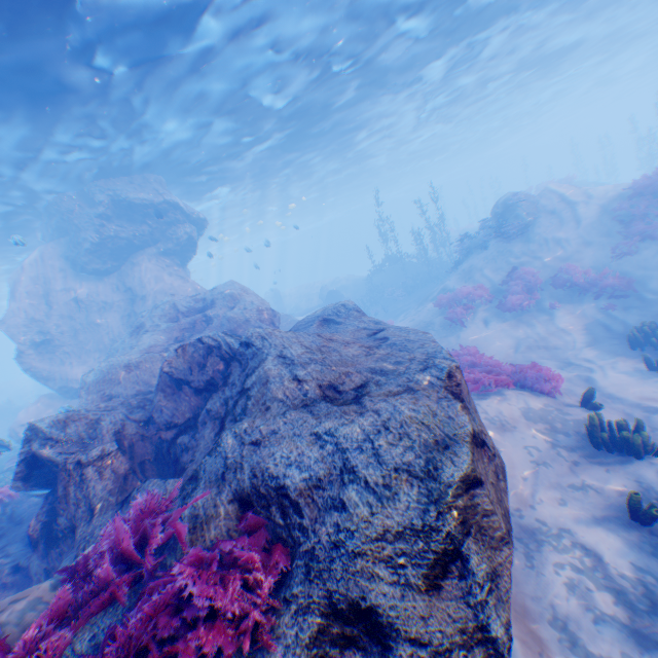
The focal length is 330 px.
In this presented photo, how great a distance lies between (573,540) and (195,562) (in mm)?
5213

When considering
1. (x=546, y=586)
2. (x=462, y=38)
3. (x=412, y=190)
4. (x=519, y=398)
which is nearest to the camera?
(x=546, y=586)

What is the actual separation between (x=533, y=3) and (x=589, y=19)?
777 centimetres

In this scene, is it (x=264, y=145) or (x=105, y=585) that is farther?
(x=264, y=145)

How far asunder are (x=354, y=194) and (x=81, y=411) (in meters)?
52.6

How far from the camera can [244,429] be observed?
4188 millimetres

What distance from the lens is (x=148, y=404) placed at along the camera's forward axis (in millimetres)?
7246

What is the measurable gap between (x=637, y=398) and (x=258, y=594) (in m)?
9.69

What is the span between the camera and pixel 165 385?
704cm

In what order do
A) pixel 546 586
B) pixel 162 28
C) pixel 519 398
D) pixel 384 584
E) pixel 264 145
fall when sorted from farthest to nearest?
pixel 264 145 > pixel 162 28 > pixel 519 398 > pixel 546 586 > pixel 384 584

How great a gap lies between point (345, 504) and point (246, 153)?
22705 millimetres

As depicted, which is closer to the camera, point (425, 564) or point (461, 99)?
point (425, 564)

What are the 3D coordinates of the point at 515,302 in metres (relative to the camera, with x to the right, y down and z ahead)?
(7.77, -1.09, 13.70)

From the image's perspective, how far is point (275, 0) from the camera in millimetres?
10180

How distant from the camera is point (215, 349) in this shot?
703 centimetres

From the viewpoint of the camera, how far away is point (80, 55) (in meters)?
9.59

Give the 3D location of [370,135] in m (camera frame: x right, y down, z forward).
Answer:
(3.33, -15.52, 26.34)

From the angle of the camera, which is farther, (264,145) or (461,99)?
(461,99)

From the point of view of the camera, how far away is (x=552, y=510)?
5.36 metres

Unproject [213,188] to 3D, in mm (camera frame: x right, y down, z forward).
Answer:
(-8882, -10777, 25266)

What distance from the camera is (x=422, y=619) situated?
8.38 ft

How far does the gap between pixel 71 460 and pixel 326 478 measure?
4443 mm

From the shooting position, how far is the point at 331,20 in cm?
1192
